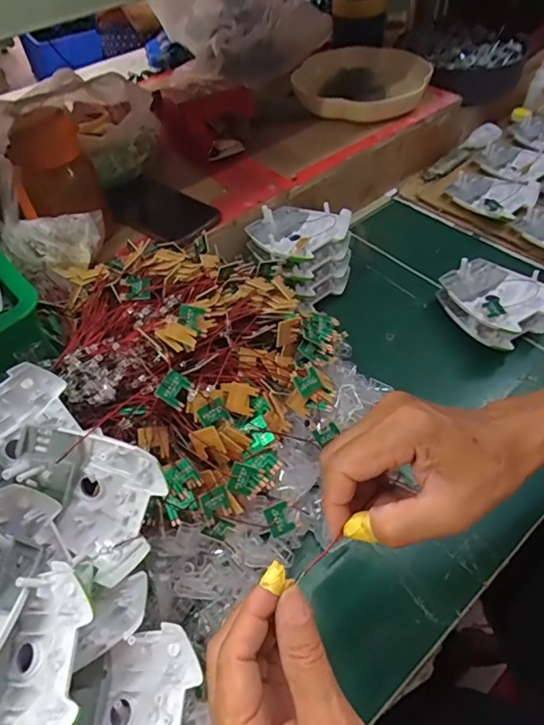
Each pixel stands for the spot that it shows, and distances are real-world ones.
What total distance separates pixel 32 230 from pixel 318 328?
29.7 centimetres

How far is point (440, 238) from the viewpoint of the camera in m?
0.657

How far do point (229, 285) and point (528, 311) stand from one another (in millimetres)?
324

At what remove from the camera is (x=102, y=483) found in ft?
1.119

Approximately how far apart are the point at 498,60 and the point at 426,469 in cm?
80.2

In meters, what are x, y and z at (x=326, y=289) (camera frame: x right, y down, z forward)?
(0.067, -0.090, 0.582)

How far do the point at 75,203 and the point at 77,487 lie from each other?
1.002ft

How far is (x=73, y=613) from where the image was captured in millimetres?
288

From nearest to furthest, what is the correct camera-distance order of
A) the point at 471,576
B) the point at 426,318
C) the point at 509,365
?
the point at 471,576, the point at 509,365, the point at 426,318

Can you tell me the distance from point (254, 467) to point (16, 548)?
17.3cm

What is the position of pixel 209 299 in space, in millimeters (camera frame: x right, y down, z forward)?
(-55, -55, 413)

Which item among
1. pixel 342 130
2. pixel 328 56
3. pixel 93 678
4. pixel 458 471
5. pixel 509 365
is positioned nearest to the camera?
pixel 458 471

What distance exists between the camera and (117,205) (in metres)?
0.656

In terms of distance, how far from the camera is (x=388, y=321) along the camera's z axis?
56.7 cm

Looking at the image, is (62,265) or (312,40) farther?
(312,40)

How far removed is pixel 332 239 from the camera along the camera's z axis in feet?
1.696

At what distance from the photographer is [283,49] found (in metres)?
0.867

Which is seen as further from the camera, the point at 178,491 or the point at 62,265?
the point at 62,265

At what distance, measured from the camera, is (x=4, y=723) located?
0.270 metres

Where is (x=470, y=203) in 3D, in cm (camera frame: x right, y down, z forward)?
(28.1, -22.6, 66.7)

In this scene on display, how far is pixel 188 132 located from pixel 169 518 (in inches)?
19.80

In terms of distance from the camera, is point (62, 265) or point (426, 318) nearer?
point (62, 265)

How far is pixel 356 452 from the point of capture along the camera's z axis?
244 mm
